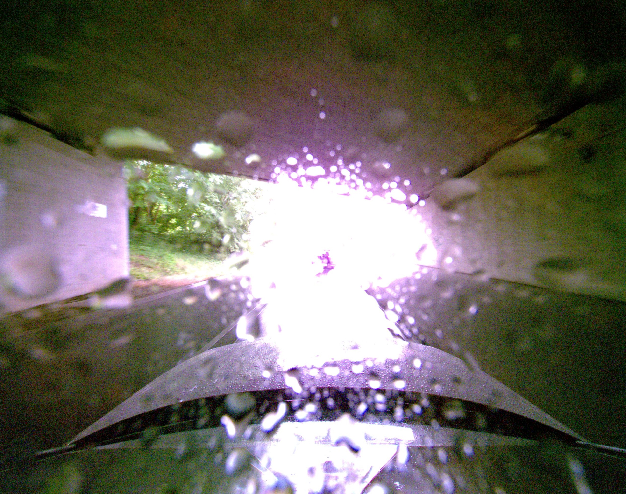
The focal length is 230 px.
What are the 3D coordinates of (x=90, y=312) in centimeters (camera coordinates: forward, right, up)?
(534, -517, -151)

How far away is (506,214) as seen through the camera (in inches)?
315

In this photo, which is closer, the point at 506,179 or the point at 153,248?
the point at 506,179

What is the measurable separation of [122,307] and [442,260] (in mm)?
13216

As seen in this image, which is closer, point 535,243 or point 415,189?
point 535,243

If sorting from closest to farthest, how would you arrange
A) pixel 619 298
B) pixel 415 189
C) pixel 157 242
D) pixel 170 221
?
pixel 619 298 → pixel 415 189 → pixel 157 242 → pixel 170 221

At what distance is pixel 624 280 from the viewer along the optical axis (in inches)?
196

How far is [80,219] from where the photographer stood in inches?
296

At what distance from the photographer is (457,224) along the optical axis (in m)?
10.9

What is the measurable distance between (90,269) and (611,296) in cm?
1419

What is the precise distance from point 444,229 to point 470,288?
5.85 meters

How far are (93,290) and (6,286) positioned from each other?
86.3 inches

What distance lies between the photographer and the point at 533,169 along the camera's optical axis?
6972 mm

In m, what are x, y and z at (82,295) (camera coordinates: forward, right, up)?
(7.30, -7.32, -1.54)

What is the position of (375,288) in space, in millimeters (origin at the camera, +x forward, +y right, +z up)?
(7701, 1901, -1392)

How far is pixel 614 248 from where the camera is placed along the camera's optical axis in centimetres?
512

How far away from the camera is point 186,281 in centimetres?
959

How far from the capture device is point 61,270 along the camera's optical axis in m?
6.84

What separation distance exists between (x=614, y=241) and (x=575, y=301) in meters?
1.56

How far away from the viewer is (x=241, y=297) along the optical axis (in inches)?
281

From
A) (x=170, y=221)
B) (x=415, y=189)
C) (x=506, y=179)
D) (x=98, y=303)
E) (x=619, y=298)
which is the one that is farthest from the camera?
(x=170, y=221)

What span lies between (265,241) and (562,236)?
62.2 feet

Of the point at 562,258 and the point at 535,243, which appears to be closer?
the point at 562,258
